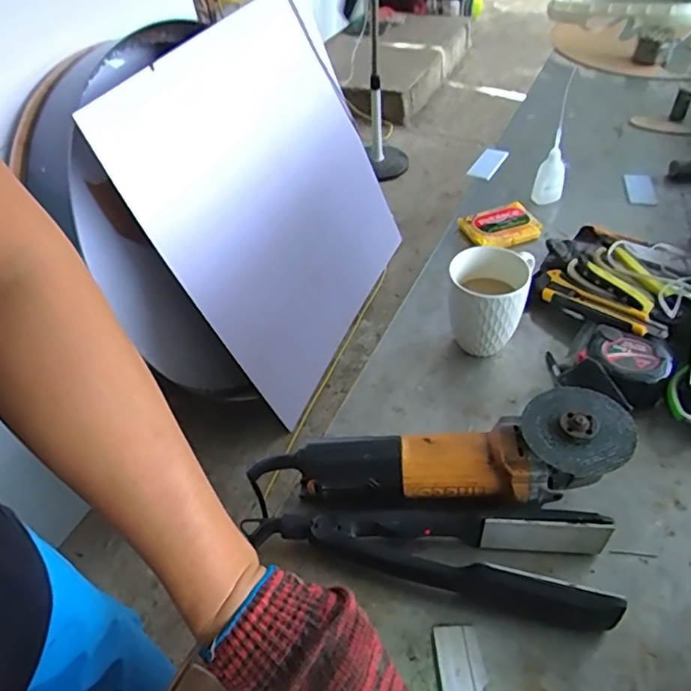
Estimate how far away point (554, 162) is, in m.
0.793
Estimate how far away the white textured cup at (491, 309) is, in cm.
63.2
